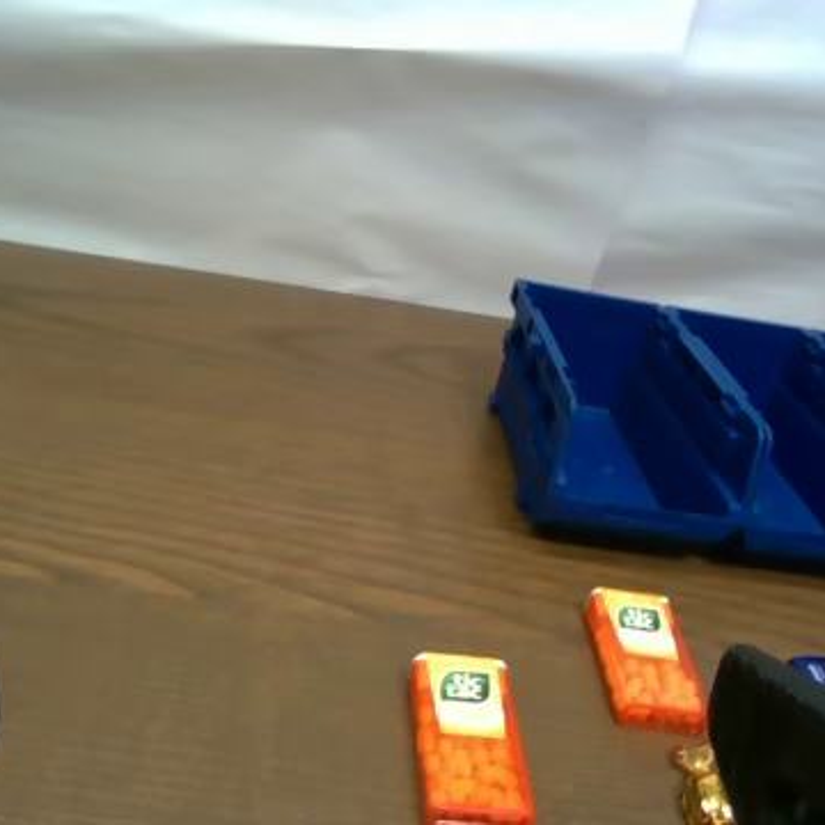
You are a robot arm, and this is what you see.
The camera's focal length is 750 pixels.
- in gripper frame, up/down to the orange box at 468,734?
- Moving 6in down aligns it.
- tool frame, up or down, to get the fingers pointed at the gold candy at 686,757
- You'd move down.
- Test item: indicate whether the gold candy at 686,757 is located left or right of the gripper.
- Right, that's it.
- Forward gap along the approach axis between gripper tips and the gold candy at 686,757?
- The gold candy at 686,757 is 5in ahead.
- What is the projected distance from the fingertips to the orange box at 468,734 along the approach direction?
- Estimated 5in.
